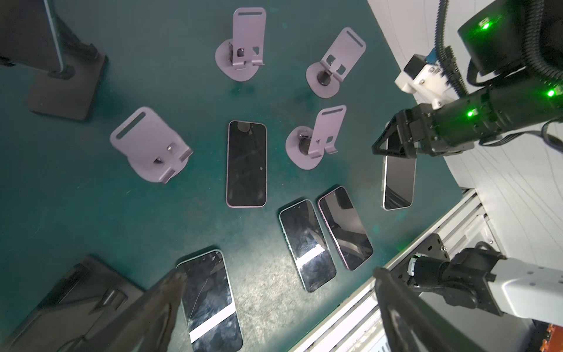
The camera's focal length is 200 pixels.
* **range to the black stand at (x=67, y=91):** 29.3 cm
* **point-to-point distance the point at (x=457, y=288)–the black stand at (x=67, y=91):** 67.4 cm
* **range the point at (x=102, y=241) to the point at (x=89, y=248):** 1.6 cm
